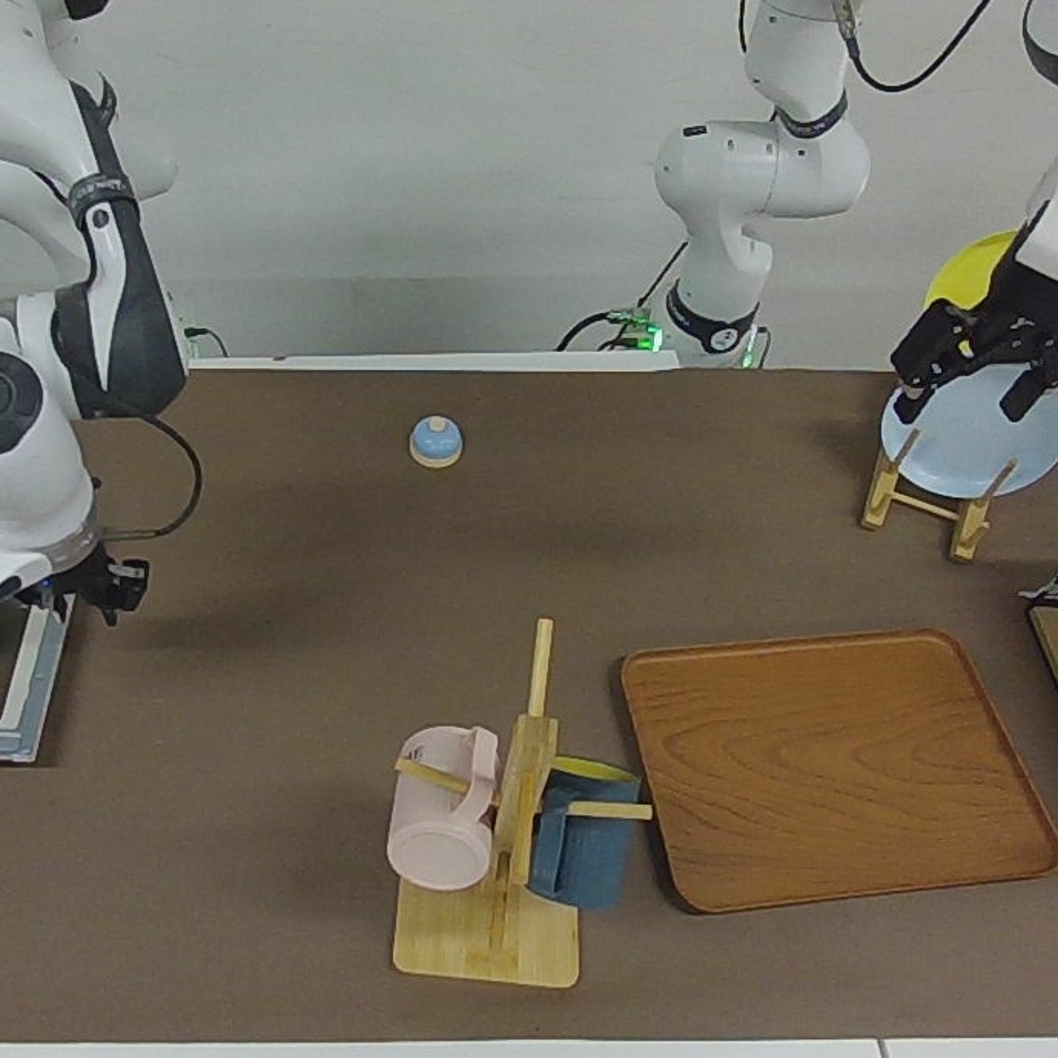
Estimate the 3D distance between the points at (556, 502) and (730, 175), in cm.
43.5
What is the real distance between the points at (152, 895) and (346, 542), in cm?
42.7
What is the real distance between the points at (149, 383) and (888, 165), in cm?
160.1
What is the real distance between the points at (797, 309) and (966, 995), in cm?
152.2
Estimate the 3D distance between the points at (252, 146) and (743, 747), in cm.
129.1
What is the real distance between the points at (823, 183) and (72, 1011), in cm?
116.7
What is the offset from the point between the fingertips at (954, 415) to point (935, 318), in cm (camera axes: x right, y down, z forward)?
-6.0, -5.5, -8.1
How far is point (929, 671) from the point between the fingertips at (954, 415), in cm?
36.4
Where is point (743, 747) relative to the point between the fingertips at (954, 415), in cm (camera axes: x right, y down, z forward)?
-9.4, 30.0, 19.8
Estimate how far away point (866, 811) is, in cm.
90.0
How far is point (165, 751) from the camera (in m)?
0.930
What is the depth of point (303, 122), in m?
1.613
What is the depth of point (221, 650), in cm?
99.6
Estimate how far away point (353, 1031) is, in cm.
78.6
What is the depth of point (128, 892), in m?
0.853
